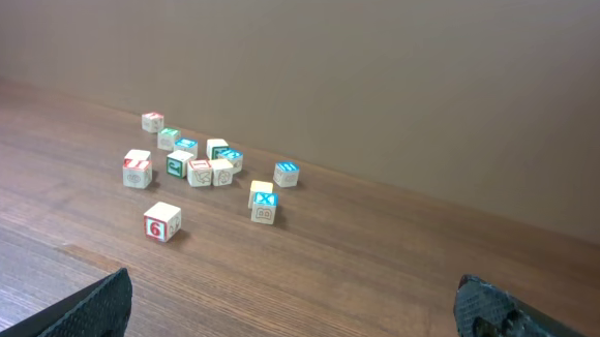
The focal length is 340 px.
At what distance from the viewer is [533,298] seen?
407 mm

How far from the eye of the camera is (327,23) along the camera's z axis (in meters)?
0.558

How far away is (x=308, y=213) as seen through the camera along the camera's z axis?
1.599 ft

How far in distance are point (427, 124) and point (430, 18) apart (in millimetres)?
169

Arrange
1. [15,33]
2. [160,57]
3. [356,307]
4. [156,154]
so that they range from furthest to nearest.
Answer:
[15,33], [160,57], [156,154], [356,307]

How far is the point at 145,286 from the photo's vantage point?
0.315 metres

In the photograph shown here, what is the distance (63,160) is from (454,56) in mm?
622

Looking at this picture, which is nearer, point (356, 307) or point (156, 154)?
point (356, 307)

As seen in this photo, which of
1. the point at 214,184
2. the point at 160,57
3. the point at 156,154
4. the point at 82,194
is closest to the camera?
the point at 82,194

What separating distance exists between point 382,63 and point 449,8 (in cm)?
12.3

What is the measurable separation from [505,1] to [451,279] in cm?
40.2

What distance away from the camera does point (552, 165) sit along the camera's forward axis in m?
0.551

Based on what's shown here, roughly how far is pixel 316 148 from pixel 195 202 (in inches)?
10.55

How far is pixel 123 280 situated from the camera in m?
0.090

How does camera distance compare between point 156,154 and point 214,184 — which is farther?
point 156,154

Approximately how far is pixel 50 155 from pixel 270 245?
0.375 meters

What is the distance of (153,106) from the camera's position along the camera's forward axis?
705mm

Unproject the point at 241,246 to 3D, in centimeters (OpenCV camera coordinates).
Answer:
(-6.9, 9.2, 39.6)

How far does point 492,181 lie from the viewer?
58.4 cm

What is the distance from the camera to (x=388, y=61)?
556 millimetres

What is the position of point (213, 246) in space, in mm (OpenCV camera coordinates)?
(-100, 90, 385)

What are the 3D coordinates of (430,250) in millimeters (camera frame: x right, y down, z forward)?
(178, 112, 460)

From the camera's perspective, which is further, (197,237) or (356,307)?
(197,237)
